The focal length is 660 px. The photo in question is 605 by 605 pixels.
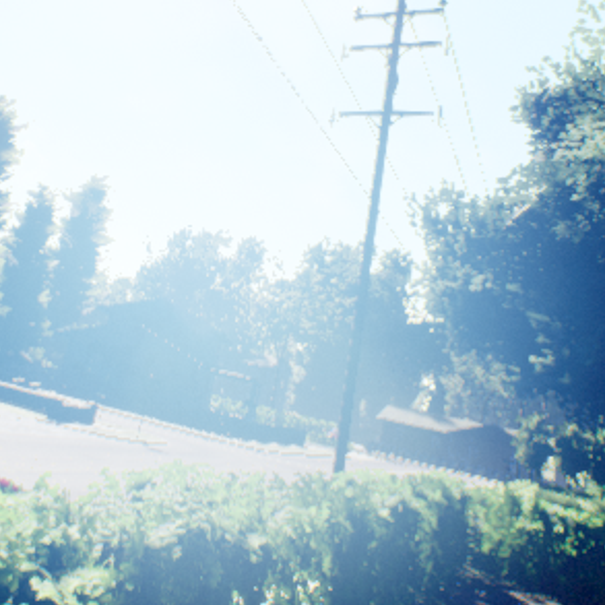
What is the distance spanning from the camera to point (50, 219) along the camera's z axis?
5309 centimetres

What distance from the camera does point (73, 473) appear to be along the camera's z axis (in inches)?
640

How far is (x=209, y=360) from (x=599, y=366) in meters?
42.0

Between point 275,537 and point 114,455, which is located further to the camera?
point 114,455

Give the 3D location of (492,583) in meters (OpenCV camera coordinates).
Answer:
(3.80, 5.70, 16.51)

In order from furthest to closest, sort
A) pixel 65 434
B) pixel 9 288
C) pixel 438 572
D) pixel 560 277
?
1. pixel 9 288
2. pixel 560 277
3. pixel 65 434
4. pixel 438 572

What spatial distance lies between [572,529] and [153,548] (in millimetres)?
15000

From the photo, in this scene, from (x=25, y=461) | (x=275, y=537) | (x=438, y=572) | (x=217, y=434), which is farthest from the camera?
(x=217, y=434)

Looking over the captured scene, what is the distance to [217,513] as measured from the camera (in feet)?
14.2

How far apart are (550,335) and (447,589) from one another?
23.5 meters

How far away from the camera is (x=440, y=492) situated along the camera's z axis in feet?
44.5

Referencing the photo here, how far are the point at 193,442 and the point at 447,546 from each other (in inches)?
843

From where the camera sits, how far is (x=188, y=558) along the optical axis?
404 centimetres

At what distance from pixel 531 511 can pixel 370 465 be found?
3760cm

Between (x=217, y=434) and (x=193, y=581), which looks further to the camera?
(x=217, y=434)

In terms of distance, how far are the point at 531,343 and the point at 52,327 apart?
59.9 metres

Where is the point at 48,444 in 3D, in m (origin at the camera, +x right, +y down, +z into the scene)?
(-7.75, 4.18, 20.14)

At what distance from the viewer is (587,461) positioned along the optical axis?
219 feet

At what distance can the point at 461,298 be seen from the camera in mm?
36109

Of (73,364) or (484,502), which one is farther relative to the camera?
(73,364)

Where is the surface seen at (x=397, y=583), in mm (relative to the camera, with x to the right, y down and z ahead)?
(1089, 3471, 9775)

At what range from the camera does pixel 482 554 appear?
60.9 feet

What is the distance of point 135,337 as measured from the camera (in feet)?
177
